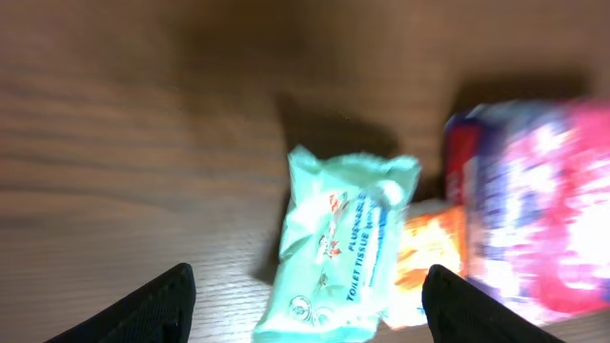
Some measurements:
farther object (point (112, 111) | point (169, 285)): point (112, 111)
3D distance between point (437, 195) and point (112, 111): 0.209 m
point (118, 181) depth (from camera): 0.169 m
